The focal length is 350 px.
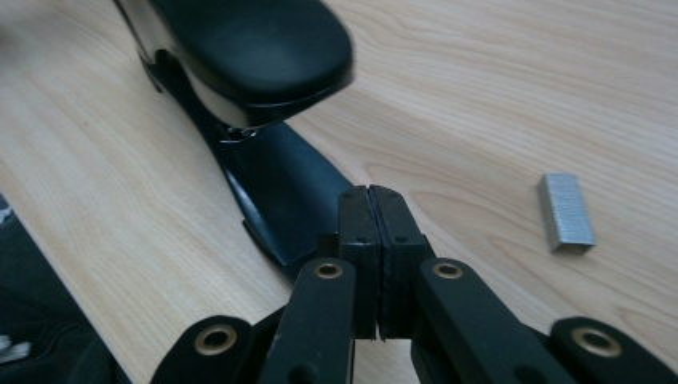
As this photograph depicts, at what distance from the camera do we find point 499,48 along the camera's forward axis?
22.4cm

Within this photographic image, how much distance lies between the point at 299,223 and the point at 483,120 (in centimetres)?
11.5

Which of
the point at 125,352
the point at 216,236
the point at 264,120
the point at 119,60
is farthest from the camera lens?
the point at 119,60

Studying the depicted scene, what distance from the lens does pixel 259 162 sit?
17.5 centimetres

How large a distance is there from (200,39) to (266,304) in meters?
0.100

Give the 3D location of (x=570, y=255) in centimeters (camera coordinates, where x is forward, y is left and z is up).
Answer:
(14.2, -9.5, -2.6)

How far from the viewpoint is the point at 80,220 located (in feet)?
0.583

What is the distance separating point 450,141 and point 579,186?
6.3cm

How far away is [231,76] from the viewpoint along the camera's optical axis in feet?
0.333

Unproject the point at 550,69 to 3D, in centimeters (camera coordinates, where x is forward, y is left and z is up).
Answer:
(20.7, -12.7, 7.3)

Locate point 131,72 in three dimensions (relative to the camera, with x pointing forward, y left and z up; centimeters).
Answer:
(25.0, 15.0, 8.6)

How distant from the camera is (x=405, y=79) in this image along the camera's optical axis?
216 millimetres

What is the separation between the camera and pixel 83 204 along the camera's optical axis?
18.4 cm

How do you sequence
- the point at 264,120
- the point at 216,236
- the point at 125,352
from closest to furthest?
the point at 264,120
the point at 125,352
the point at 216,236

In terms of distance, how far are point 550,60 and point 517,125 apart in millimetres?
64

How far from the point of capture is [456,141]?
0.600ft

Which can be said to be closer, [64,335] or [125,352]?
[125,352]

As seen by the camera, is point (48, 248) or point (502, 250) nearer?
point (502, 250)

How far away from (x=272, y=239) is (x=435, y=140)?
100 millimetres

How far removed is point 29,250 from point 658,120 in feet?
1.390

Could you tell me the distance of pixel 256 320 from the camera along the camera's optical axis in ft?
0.453

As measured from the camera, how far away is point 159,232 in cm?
16.8
